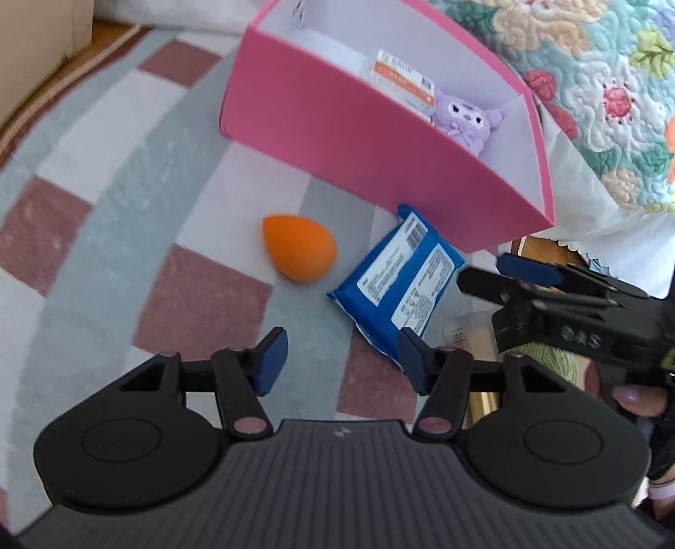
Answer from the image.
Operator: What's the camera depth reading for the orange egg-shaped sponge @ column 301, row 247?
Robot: About 196 mm
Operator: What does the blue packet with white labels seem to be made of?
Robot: Thin, flexible plastic
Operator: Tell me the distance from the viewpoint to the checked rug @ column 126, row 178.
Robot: About 179 mm
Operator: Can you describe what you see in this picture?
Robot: A pink open box holding a small purple toy and a white and orange carton sits on a patterned rug, with an orange teardrop-shaped object and a blue packet beside it and black gripper parts in the foreground.
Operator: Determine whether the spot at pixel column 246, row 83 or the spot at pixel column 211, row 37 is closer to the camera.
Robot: The spot at pixel column 246, row 83
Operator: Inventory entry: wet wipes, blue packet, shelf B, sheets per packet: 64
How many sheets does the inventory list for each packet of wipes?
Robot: 64 sheets
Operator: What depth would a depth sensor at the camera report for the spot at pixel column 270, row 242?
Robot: About 202 mm
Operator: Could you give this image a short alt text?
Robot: Gripper above a rug with scattered small items
